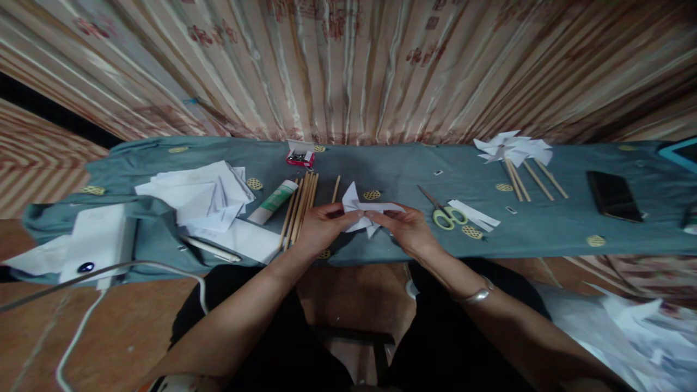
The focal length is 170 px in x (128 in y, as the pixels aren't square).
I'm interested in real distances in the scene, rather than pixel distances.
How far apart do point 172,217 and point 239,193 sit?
11.3cm

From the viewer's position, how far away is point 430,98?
0.64 meters

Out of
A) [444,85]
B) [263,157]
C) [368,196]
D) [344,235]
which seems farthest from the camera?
[444,85]

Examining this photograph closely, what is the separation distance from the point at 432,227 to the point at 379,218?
152mm

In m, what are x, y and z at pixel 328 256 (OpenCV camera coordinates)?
(-0.025, 0.127, 0.299)

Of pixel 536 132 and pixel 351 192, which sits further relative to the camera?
pixel 536 132

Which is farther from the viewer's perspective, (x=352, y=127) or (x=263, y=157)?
(x=352, y=127)

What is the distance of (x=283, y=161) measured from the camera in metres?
0.40

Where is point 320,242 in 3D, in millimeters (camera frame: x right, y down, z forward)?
(-29, 74, 228)

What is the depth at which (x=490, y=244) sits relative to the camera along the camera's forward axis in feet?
1.09

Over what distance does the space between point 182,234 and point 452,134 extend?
0.98 meters

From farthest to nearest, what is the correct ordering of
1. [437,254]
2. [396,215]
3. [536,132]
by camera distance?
[536,132], [396,215], [437,254]

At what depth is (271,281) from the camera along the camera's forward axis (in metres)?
0.20

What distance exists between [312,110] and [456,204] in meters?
0.63

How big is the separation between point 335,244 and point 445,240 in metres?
0.21

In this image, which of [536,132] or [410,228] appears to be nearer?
[410,228]

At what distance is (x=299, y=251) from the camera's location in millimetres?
225

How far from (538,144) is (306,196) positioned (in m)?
0.60

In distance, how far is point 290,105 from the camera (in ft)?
2.15

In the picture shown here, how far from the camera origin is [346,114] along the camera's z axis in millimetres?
632

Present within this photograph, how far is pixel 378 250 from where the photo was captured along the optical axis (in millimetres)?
307

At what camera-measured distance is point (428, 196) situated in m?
0.37

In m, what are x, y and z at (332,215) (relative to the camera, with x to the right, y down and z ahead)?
(-0.017, 0.032, 0.283)
